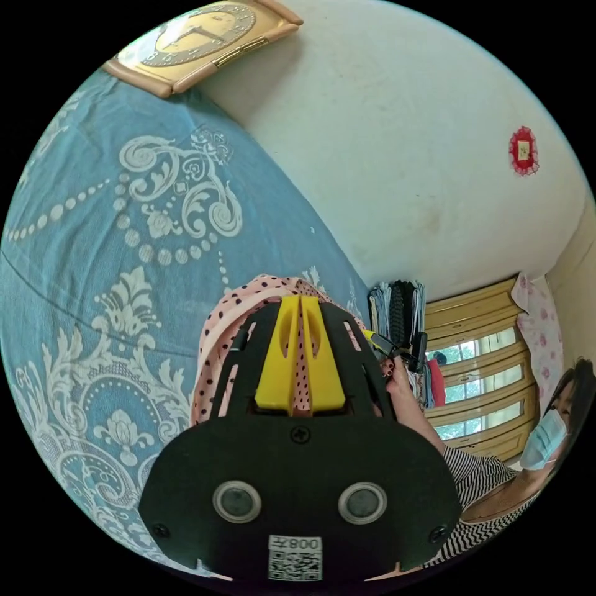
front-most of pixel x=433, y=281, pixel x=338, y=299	pixel x=338, y=299
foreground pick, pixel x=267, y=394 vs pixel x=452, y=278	pixel x=267, y=394
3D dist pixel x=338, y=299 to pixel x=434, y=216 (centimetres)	57.3
